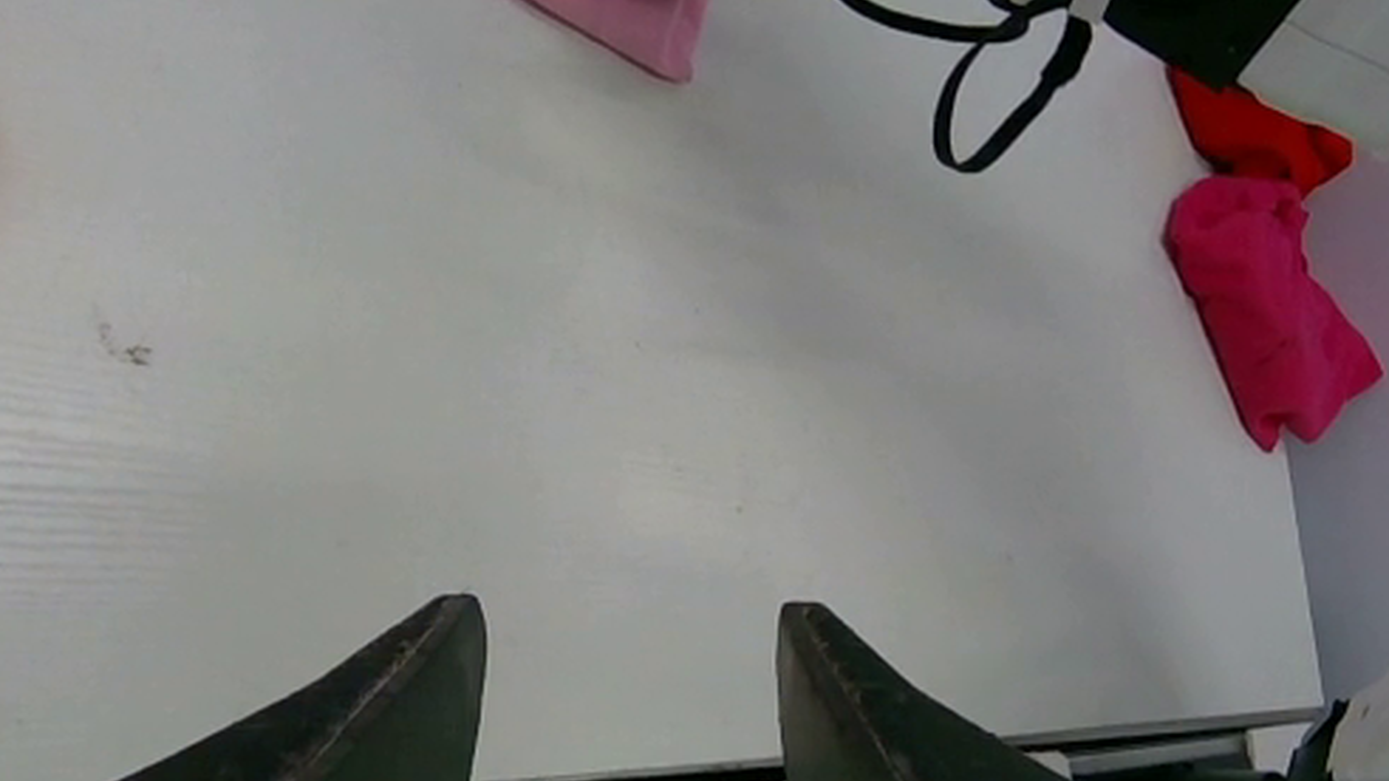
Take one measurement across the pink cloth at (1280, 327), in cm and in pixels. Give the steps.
Actual size ≈ 20.5 cm
Edges: (1213, 180), (1328, 430)
Size in the image = sqrt((1328 - 1213)^2 + (430 - 180)^2) = 275 px
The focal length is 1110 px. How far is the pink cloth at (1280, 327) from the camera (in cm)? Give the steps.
Distance from the camera = focal length * actual size / size in the image = 1110 * 20.5 / 275 = 82.7 cm
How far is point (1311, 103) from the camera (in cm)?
34.1
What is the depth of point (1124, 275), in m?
0.726
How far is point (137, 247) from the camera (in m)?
0.344
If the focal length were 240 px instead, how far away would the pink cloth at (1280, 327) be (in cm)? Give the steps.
Distance from the camera = focal length * actual size / size in the image = 240 * 20.5 / 275 = 17.9 cm
